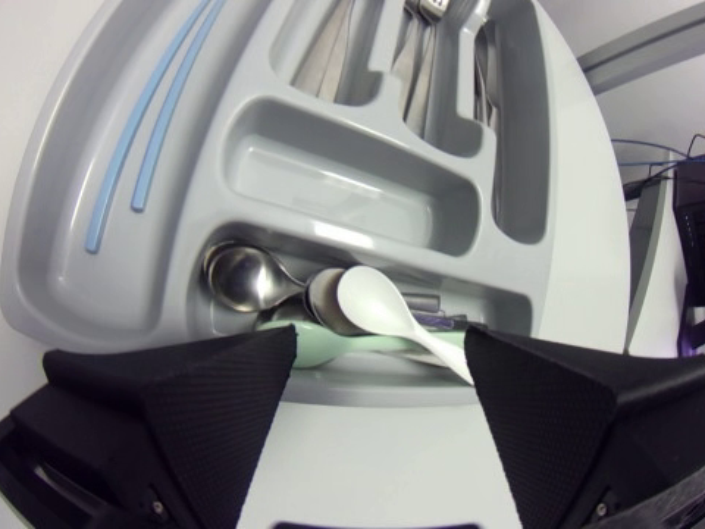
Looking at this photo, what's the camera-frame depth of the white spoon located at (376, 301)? About 155 mm
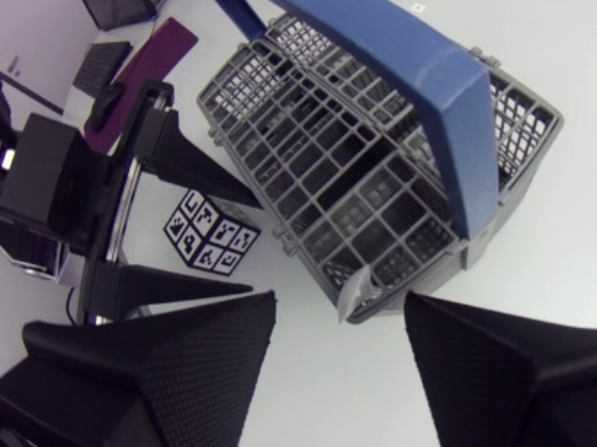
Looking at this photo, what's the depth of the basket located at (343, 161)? About 173 mm
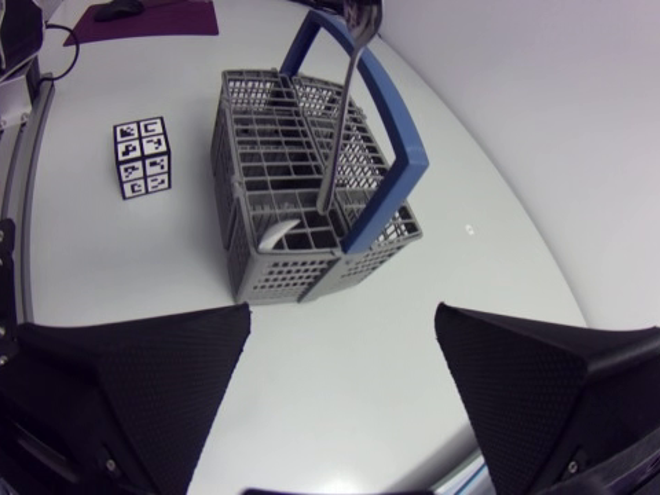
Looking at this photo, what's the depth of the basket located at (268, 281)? About 248 mm
